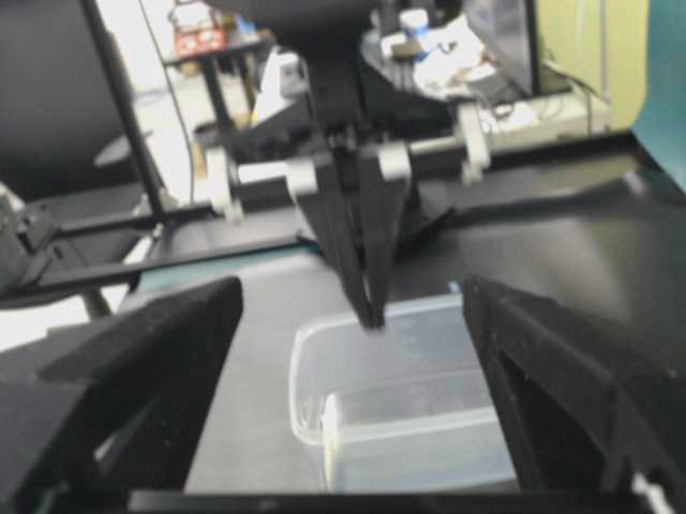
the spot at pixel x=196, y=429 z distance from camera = 13 cm.
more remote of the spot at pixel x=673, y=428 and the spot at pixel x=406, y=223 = The spot at pixel x=406, y=223.
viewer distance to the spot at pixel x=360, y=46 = 32 cm.
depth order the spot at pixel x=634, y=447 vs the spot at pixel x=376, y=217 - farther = The spot at pixel x=376, y=217.
